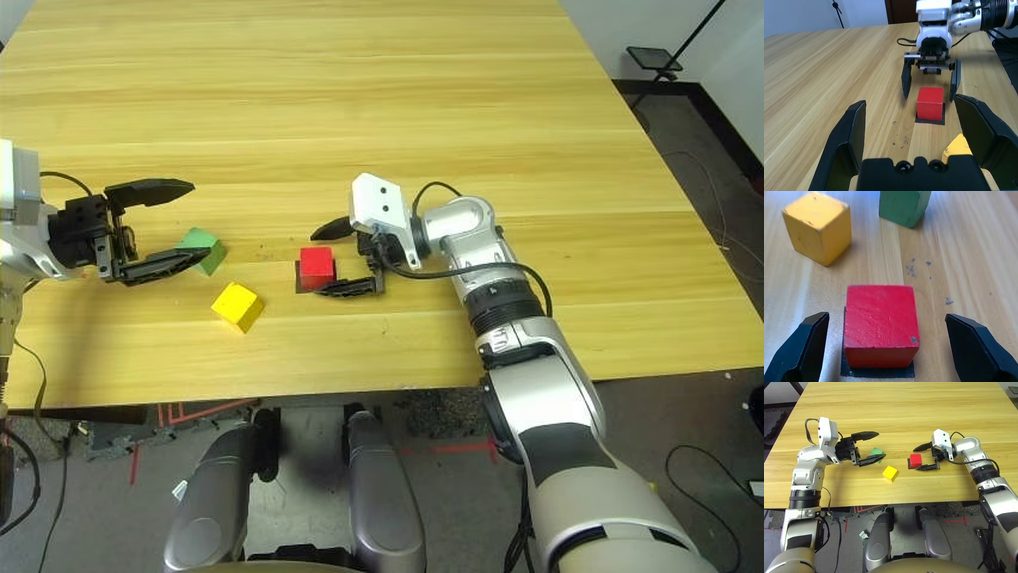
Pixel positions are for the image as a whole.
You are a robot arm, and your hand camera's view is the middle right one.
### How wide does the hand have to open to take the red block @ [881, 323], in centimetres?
3.9

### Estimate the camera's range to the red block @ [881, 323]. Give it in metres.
0.112

